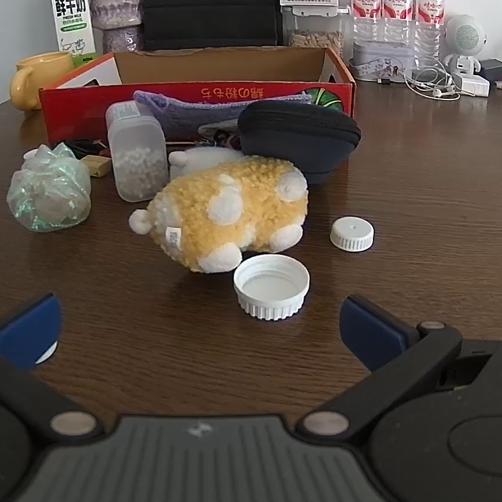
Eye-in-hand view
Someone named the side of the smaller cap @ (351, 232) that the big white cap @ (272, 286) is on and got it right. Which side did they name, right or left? Left.
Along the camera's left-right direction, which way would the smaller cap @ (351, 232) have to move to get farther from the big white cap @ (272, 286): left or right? Right.
